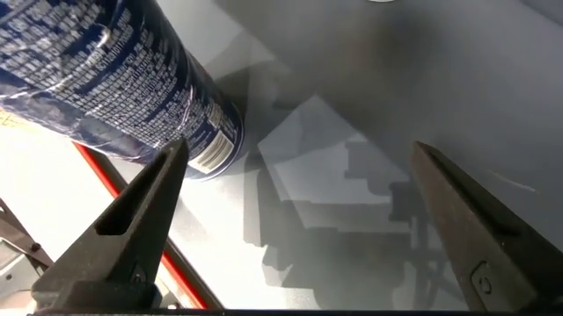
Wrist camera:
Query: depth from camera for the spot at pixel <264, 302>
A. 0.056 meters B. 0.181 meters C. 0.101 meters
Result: B. 0.181 meters
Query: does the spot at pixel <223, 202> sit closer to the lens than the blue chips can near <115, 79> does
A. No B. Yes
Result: A. No
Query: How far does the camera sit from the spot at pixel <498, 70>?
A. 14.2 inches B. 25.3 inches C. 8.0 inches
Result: C. 8.0 inches
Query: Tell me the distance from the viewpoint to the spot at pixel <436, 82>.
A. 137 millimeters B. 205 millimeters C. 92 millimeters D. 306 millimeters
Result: B. 205 millimeters
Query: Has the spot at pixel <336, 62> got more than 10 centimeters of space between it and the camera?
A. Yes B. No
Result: A. Yes
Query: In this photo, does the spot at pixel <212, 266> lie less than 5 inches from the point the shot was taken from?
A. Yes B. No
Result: B. No
